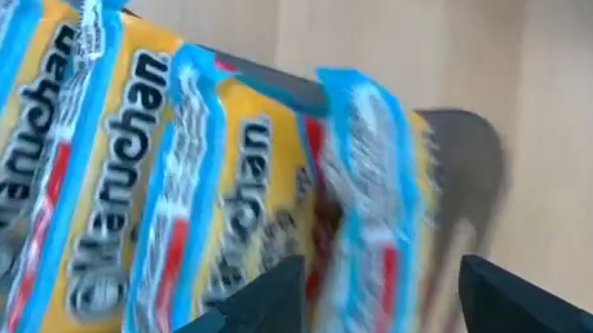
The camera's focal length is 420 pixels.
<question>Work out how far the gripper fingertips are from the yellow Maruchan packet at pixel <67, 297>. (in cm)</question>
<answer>9.4</answer>
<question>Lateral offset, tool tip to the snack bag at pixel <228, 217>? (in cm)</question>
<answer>left 4.6</answer>
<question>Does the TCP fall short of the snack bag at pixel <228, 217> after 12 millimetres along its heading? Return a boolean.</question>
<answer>True</answer>
